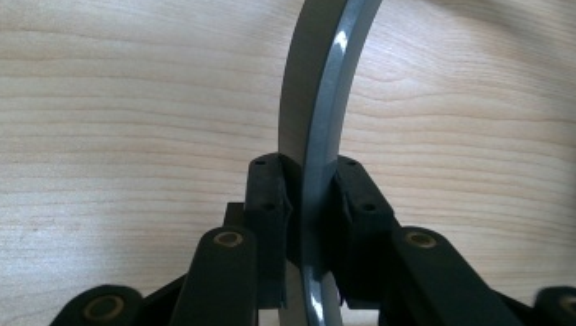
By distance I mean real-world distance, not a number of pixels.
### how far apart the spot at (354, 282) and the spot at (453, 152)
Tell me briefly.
Around 152 mm.

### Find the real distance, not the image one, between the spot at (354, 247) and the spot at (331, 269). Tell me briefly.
They're about 14 mm apart.

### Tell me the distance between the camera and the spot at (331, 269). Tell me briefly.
It's 90 mm away.

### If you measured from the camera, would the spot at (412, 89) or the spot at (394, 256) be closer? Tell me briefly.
The spot at (394, 256) sits closer.

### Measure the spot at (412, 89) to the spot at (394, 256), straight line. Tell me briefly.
About 142 mm, straight-line.

